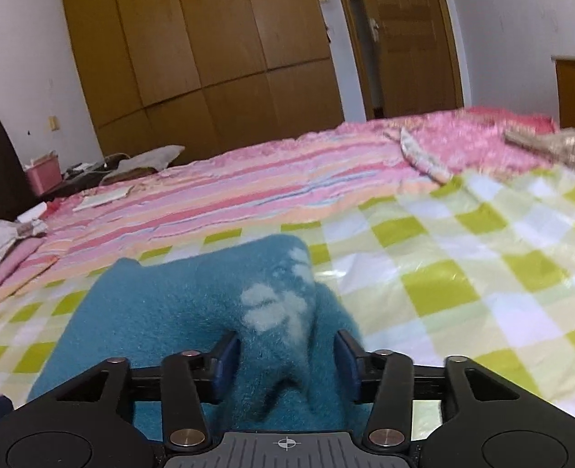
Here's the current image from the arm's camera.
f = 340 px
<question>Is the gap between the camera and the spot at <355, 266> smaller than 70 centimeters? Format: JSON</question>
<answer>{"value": true}</answer>
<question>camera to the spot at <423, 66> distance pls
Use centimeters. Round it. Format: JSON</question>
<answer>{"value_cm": 234}</answer>
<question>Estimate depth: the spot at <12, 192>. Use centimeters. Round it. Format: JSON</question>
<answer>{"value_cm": 109}</answer>
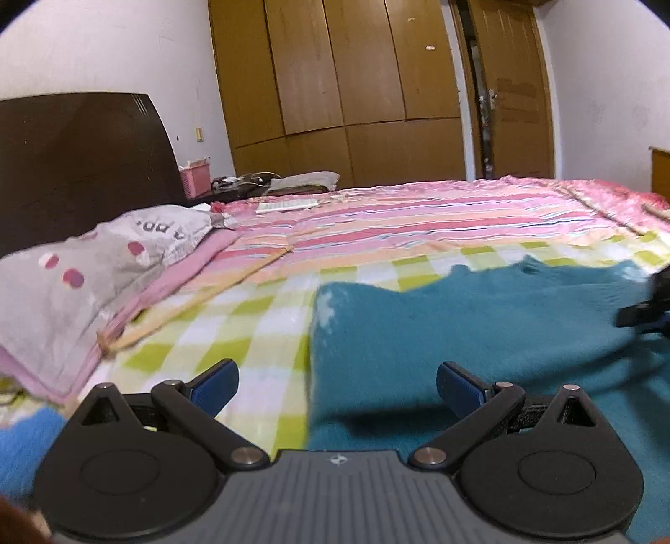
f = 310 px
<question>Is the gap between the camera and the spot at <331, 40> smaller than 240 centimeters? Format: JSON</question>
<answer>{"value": true}</answer>
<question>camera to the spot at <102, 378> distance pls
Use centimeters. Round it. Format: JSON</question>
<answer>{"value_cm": 28}</answer>
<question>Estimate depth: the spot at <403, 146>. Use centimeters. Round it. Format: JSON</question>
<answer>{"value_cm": 197}</answer>
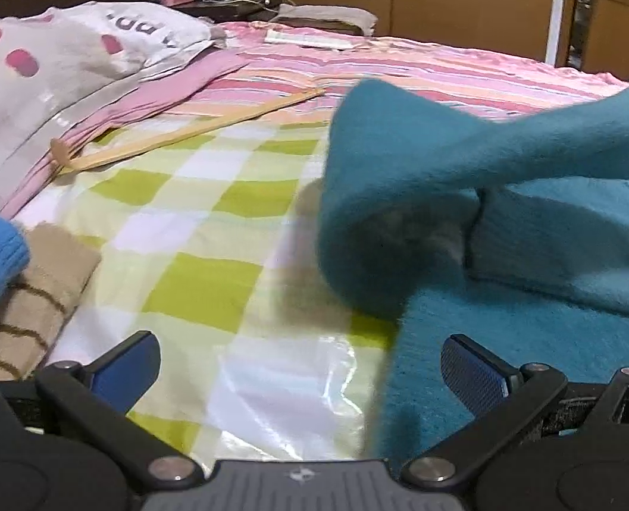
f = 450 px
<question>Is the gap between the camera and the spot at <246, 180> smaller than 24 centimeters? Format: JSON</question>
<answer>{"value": false}</answer>
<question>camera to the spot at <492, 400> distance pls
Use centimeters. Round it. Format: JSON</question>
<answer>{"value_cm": 10}</answer>
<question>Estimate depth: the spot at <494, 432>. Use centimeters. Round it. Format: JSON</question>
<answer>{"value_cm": 7}</answer>
